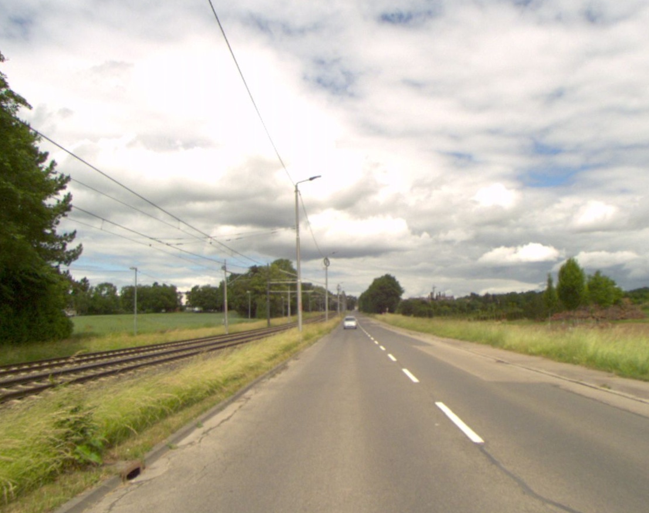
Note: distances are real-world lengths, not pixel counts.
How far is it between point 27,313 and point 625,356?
32827 mm

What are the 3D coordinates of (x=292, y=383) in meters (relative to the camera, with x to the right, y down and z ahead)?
(-0.77, 3.24, 13.32)

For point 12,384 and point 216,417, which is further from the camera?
point 12,384

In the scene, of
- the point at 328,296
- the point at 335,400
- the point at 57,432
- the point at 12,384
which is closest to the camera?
the point at 57,432

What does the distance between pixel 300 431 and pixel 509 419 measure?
3356 millimetres

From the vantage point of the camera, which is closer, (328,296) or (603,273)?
(603,273)

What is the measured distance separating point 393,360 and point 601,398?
9.00 metres

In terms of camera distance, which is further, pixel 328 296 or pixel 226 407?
pixel 328 296

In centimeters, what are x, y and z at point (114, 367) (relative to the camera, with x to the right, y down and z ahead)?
(-762, 409, 1962)

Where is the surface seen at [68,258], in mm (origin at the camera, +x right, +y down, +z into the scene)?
(-19271, 343, 41897)

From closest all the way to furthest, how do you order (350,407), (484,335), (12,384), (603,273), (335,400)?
(350,407) < (335,400) < (12,384) < (484,335) < (603,273)

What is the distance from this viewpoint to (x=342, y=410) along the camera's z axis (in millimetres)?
9184

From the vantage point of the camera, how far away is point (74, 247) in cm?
4049

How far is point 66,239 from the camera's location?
40.4m

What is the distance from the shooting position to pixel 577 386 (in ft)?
38.5

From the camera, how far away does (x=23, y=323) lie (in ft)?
109

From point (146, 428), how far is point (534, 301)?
76356mm

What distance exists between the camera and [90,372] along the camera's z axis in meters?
17.7

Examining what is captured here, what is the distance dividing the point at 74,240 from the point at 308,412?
36.8 metres

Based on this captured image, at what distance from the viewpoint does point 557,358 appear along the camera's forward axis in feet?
57.0

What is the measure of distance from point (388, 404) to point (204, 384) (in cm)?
339

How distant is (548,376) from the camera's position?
44.5 ft

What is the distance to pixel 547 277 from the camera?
43.5m
